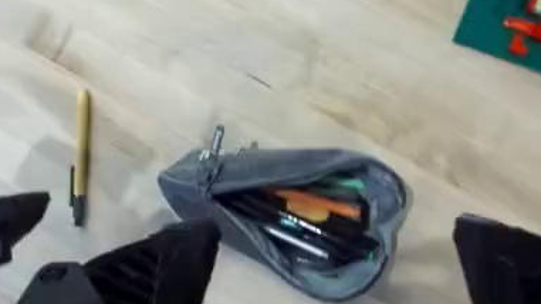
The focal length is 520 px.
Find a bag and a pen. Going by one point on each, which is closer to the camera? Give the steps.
Bag: at (291, 222), depth ≈ 48.6 cm
Pen: at (81, 151), depth ≈ 54.4 cm
Depths: 48.6 < 54.4
Closer to the camera: bag
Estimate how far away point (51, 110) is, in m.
0.56
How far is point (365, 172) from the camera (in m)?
0.46
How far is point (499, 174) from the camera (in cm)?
51.3
